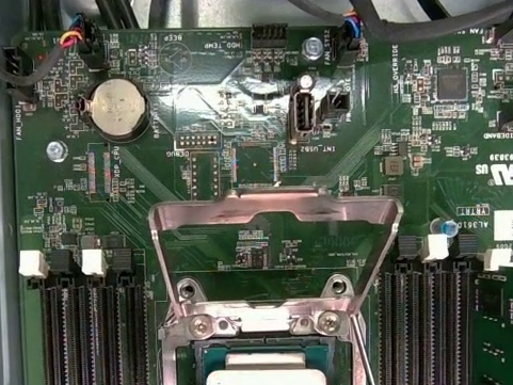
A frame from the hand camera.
- The arm nudges the thin locking lever directly toward the coin battery at pixel x=121, y=107. In which image direction does the thin locking lever move, right or left?
= left
- To shift a zoomed-in viewing window from the thin locking lever over to the coin battery at pixel x=121, y=107, would the window move right or left?
= left
